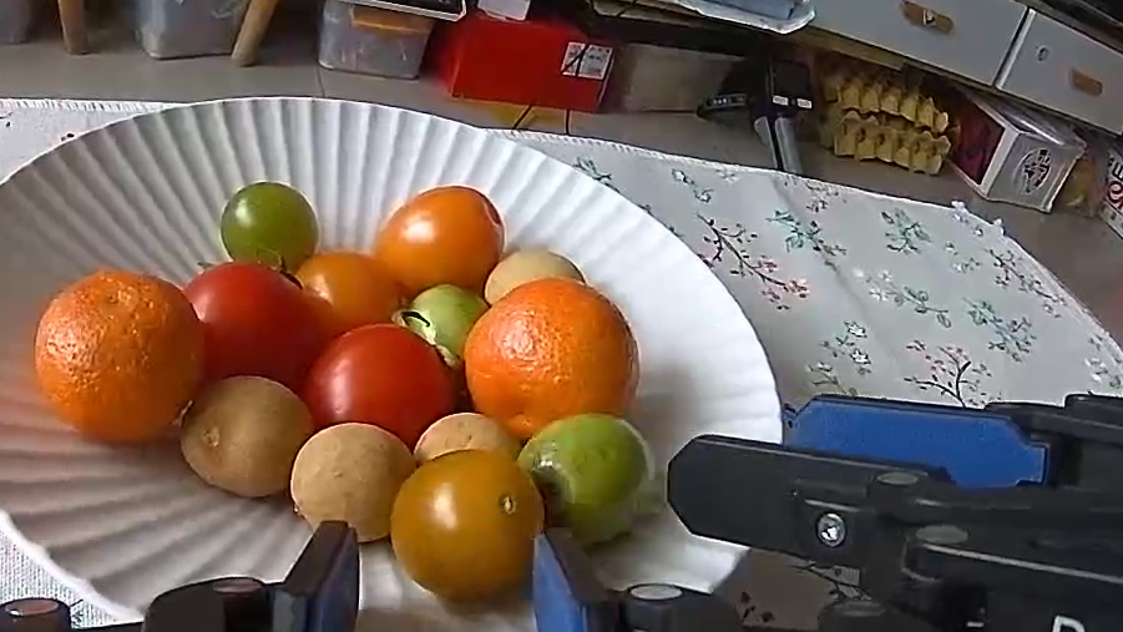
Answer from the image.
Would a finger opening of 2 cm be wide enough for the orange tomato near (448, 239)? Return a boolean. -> False
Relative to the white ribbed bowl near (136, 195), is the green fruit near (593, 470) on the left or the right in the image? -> Right.
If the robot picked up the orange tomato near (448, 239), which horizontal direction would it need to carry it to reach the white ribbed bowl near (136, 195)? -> Left.
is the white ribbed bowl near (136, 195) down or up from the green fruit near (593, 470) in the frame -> Up.
